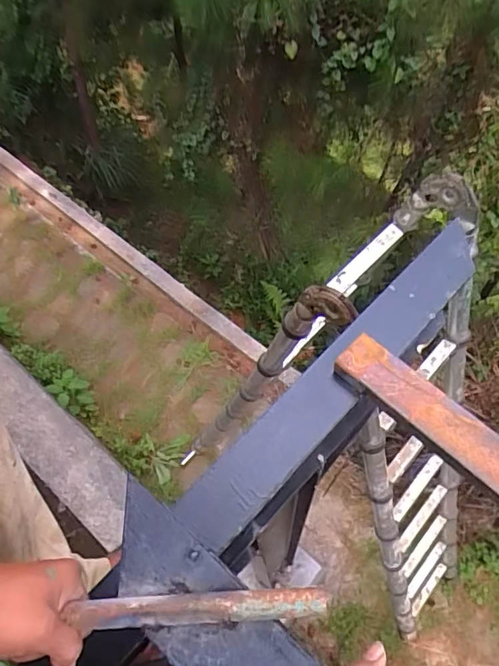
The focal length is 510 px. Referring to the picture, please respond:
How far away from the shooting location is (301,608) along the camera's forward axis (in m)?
0.381

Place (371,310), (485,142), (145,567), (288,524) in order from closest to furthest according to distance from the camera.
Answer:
(145,567)
(371,310)
(288,524)
(485,142)

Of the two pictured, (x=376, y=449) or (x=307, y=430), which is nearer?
(x=307, y=430)

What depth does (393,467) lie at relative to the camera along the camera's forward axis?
1482mm

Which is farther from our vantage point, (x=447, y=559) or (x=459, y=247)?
(x=447, y=559)

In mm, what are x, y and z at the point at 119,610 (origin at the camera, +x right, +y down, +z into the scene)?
(-99, 211, 387)

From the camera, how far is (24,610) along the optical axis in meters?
0.357

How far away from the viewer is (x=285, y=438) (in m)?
0.616

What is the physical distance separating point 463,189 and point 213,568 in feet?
3.137

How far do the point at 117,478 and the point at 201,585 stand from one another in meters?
2.296

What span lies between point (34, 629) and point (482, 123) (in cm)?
276.7

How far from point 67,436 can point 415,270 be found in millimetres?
2382

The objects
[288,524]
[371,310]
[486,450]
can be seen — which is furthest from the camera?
[288,524]

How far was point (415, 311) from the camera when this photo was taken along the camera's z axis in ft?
2.312

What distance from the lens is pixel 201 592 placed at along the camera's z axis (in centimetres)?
40.1

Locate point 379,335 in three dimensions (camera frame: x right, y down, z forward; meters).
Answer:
(0.181, 0.003, 0.706)

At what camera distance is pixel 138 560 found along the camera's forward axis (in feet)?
1.388

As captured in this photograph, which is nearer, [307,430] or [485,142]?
[307,430]

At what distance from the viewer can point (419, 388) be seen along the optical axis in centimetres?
61.6

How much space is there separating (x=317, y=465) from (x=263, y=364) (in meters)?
0.601

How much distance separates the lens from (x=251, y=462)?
1.983 feet

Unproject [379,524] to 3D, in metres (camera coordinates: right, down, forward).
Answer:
(0.394, 0.580, 1.544)

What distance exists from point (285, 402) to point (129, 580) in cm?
29.8
